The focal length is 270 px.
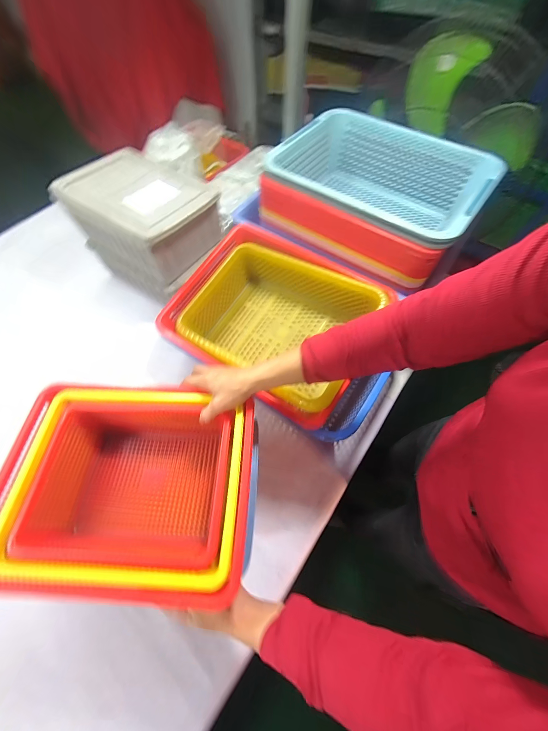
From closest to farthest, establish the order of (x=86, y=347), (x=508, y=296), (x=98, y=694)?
1. (x=508, y=296)
2. (x=98, y=694)
3. (x=86, y=347)

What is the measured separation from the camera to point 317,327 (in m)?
0.581

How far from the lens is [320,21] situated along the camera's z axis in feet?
5.742

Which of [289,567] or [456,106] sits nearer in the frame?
[289,567]

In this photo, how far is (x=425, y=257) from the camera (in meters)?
0.464

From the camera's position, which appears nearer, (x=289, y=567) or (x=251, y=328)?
(x=289, y=567)

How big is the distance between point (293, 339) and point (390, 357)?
270 millimetres

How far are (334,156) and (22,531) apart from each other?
3.100 feet

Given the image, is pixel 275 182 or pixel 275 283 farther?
pixel 275 283

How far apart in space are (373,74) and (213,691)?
2.967 m

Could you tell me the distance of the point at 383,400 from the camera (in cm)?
59.2

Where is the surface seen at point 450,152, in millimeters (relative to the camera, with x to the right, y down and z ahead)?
(362, -435, 583)

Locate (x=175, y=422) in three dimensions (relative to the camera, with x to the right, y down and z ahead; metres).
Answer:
(-0.180, 0.106, 0.480)

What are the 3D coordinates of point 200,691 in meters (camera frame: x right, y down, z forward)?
(-0.110, 0.489, 0.380)

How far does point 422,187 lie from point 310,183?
0.316m

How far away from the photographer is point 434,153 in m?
0.598

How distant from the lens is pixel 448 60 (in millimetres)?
574

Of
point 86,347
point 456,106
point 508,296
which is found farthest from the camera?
point 86,347

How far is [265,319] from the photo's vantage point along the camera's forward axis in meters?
0.617

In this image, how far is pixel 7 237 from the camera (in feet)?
2.548

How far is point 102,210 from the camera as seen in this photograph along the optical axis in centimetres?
52.9

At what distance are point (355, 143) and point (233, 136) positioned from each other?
469mm

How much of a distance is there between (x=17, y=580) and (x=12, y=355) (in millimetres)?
724
